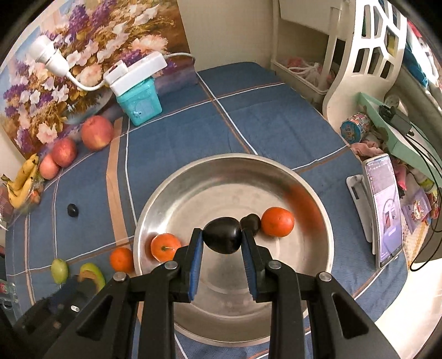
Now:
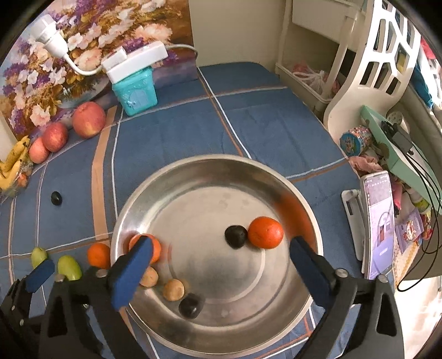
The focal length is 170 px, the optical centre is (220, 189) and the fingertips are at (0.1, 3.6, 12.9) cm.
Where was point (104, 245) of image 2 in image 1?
[126, 249]
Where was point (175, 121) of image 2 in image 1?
[182, 127]
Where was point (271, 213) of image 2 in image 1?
[281, 203]
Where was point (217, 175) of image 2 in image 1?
[227, 173]
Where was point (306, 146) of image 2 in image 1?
[308, 138]
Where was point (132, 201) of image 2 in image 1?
[149, 205]
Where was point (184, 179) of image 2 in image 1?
[197, 180]
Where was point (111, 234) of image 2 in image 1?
[132, 238]
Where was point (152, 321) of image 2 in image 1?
[177, 317]
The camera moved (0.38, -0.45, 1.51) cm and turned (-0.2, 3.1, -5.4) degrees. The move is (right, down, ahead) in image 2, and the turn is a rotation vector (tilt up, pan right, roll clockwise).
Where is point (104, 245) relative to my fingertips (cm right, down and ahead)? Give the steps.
Same point in image 1: (126, 249)
Lens distortion: too large to triangulate
Depth ~ 16.9 cm
Right of the camera ~ -14.5 cm
Down from the camera ~ 7.1 cm
Offset = (right, down, depth) - fingertips = (-14.5, 7.1, 16.9) - (0.1, 3.6, 12.9) = (-14.6, 3.5, 4.0) cm
If I closed now, would that point be between the fingertips? no
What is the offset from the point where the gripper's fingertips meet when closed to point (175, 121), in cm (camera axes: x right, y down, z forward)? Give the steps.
Same point in image 1: (182, 127)
Lens distortion: small
Without the rotation = (182, 127) rotated by (0.2, -3.1, 5.4) degrees = (178, 122)
Disparity in x = 178 - 175 = 3 px, too small to triangulate
Depth ~ 27.5 cm
Right of the camera ~ -7.8 cm
Down from the camera ~ -11.9 cm
Offset = (right, down, depth) - fingertips = (-7.8, -11.9, 27.5) - (0.1, 3.6, 12.9) = (-7.9, -15.5, 14.6) cm
If I closed now, would that point be between the fingertips? no
